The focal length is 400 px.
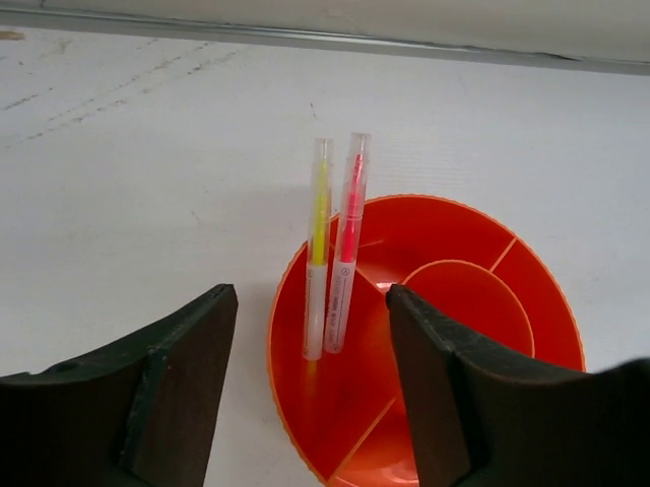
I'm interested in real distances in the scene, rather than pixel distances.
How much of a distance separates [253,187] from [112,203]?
0.096 metres

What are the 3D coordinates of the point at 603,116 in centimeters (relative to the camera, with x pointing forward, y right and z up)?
(38.5, 27.0, 13.0)

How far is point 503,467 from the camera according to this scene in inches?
2.40

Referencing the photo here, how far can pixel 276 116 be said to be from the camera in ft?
1.037

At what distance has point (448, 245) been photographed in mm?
214

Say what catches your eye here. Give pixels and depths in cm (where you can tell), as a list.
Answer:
- pink pen (347, 254): 16.4 cm
- pale yellow pen (318, 266): 17.3 cm
- cup (447, 304)

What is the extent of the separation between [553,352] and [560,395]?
0.575 ft

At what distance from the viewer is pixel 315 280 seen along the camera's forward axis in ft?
0.566

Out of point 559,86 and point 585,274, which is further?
point 559,86

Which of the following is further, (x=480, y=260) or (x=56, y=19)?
(x=56, y=19)

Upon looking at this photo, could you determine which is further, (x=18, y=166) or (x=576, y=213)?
(x=576, y=213)

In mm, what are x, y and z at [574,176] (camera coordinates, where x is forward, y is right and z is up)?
(351, 220, 65)

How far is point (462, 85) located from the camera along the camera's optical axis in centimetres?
36.5

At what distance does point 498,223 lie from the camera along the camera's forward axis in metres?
0.201

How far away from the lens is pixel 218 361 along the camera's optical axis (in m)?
0.127

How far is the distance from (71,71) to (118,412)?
32.3 cm

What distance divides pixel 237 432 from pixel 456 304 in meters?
0.149

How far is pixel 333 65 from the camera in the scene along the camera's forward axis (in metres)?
0.345
